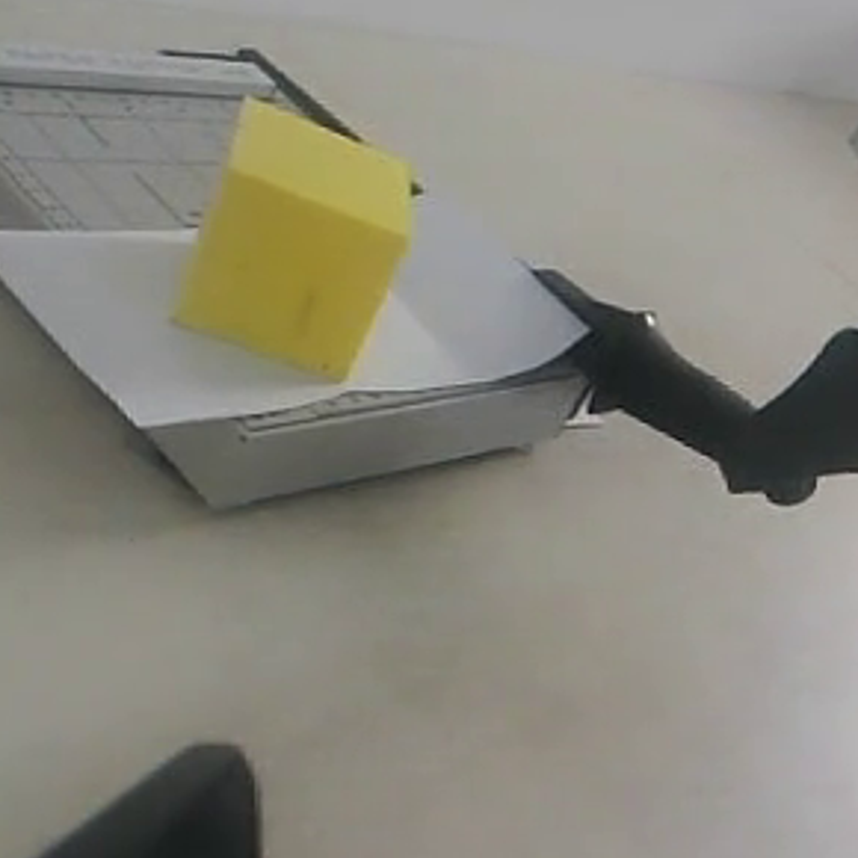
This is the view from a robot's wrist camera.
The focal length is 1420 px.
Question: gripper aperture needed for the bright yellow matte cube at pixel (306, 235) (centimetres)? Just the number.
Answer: 6.1

